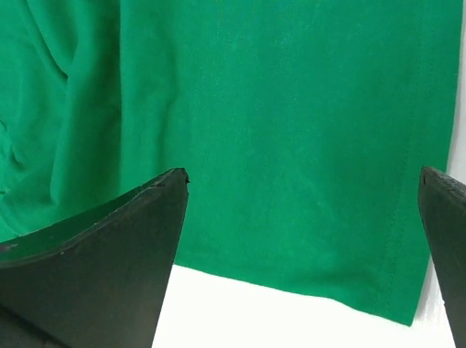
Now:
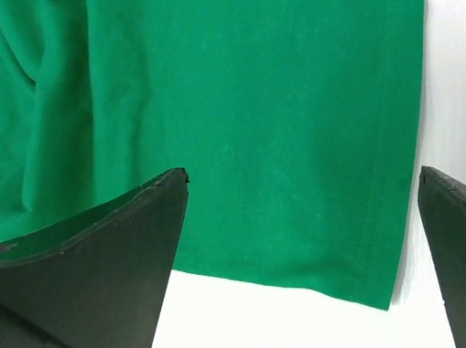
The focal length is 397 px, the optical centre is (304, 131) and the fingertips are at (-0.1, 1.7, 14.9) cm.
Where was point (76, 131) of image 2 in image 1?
[105, 126]
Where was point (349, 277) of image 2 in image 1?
[373, 290]
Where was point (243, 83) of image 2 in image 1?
[271, 86]
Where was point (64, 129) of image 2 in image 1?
[93, 123]
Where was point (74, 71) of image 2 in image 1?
[105, 67]
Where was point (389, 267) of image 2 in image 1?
[414, 282]
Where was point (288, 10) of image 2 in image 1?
[321, 14]
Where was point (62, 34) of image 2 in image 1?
[95, 29]
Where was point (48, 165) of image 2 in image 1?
[77, 159]
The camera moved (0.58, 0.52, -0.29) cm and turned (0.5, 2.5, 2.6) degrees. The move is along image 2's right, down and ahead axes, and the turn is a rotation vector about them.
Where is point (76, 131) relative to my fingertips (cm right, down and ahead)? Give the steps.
In image 1: (105, 126)
Lens distortion: small
Without the rotation = (105, 126) rotated by (-0.5, -2.5, -2.6) degrees = (83, 139)
Parallax in y = 139 − 131 = 8 px, too small to triangulate
Estimated depth ≈ 24.7 cm
Right of the camera ≈ -14.4 cm
Down from the camera ≈ 0.0 cm
Offset = (right, down, depth) − fingertips = (-14.4, 0.0, 24.7) − (-0.1, 1.7, 14.9) = (-14.3, -1.7, 9.8) cm
Between the fingers? no
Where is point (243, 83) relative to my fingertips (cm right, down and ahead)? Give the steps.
In image 1: (271, 86)
Lens distortion: small
Without the rotation = (271, 86) rotated by (-0.5, -2.5, -2.6) degrees = (252, 91)
Parallax in x = 252 − 243 = 9 px, too small to triangulate
Estimated depth ≈ 23.2 cm
Right of the camera = (x − centre x) × depth / focal length = (243 − 304) × 23.2 / 397 = -3.6 cm
Down from the camera = (y − centre y) × depth / focal length = (83 − 131) × 23.2 / 397 = -2.8 cm
Offset = (right, down, depth) − fingertips = (-3.6, -2.8, 23.2) − (-0.1, 1.7, 14.9) = (-3.5, -4.5, 8.3) cm
Between the fingers? no
